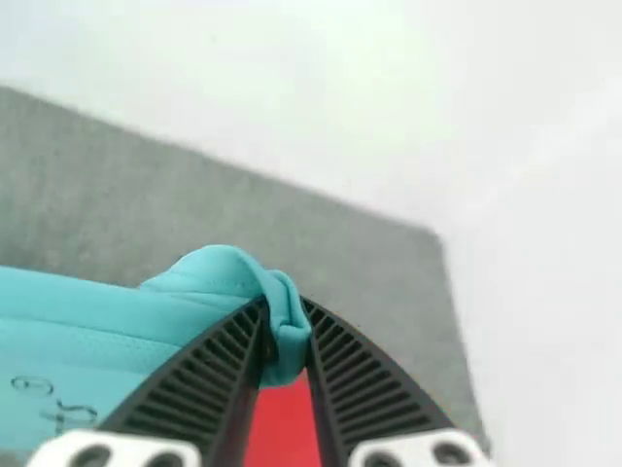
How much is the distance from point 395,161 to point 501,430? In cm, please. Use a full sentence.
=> Measured point to point, point 395,161 and point 501,430 are 35.0 centimeters apart.
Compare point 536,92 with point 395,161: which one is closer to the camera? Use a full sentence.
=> For point 536,92 versus point 395,161, closer to the camera is point 536,92.
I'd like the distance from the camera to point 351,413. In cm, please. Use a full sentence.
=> From the lens, point 351,413 is about 8.6 centimeters away.
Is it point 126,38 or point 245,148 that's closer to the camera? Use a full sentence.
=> Of point 126,38 and point 245,148, the lower depth value goes to point 126,38.
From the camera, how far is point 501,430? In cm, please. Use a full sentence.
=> Measured from the camera, point 501,430 is 52.0 centimeters away.
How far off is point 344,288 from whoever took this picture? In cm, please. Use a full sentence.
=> The depth at point 344,288 is 53.9 centimeters.
